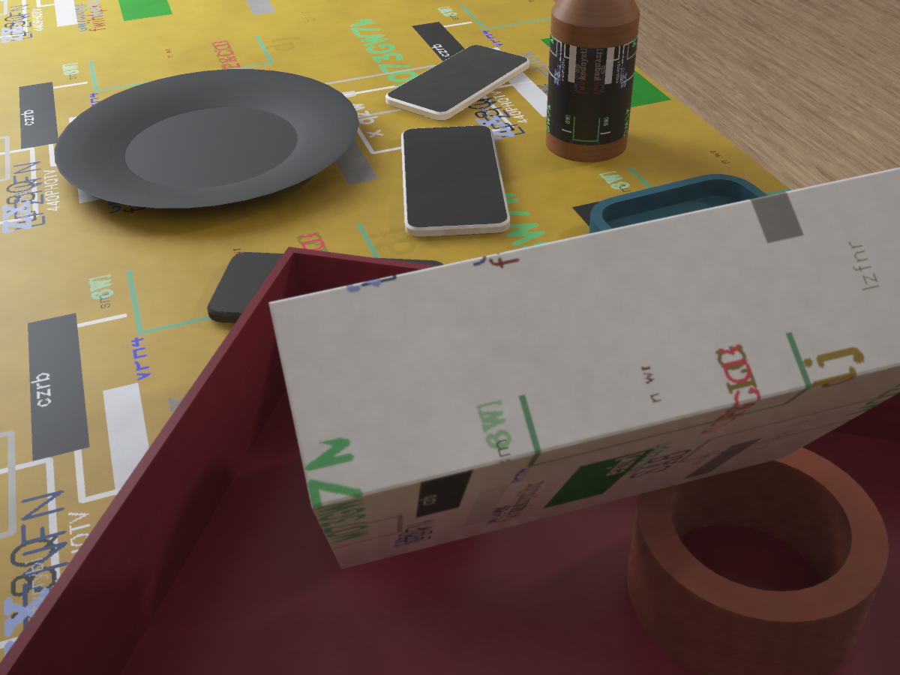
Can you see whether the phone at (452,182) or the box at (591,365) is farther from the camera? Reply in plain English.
From the camera's viewpoint, the farther of the phone at (452,182) and the box at (591,365) is the phone.
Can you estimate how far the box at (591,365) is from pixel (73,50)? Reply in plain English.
Taking depth into account, pixel (73,50) and the box at (591,365) are 86.0 centimeters apart.
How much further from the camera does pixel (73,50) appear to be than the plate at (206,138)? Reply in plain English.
The distance from the camera to pixel (73,50) minus the distance to the plate at (206,138) comes out to 16.2 centimeters.
